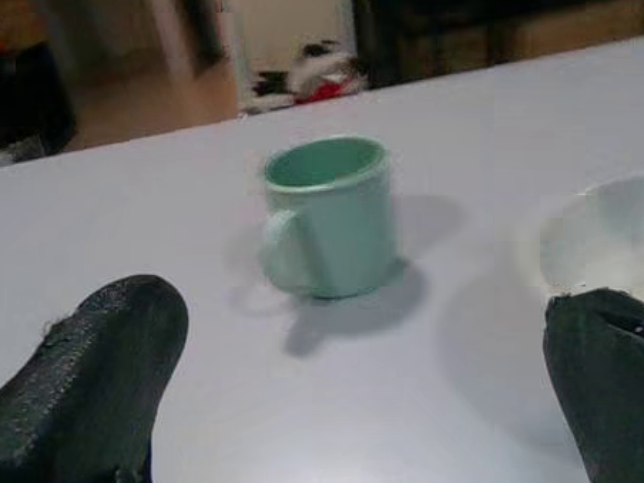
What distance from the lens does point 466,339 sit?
0.307 metres

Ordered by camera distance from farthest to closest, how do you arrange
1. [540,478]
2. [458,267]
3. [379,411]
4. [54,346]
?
[458,267] → [379,411] → [540,478] → [54,346]

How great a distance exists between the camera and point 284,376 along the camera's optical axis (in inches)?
12.26

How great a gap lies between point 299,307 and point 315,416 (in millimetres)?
92

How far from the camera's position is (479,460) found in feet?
0.794

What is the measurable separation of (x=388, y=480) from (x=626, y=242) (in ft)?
0.546

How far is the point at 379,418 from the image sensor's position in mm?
273

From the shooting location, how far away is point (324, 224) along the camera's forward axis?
0.324m

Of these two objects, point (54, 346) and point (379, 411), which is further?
point (379, 411)

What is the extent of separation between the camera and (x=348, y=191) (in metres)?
0.319

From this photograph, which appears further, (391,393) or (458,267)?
(458,267)

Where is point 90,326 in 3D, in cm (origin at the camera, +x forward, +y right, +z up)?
(7.7, -3.1, -1.1)

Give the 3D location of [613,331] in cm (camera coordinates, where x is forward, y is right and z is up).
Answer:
(8.0, 4.0, -1.3)

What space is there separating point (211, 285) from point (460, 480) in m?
0.224

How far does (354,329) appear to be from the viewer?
33.3cm

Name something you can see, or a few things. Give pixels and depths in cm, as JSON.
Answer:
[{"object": "mug", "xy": [329, 214], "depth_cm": 32.2}]

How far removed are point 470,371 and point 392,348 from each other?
0.148ft

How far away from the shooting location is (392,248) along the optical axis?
14.33 inches
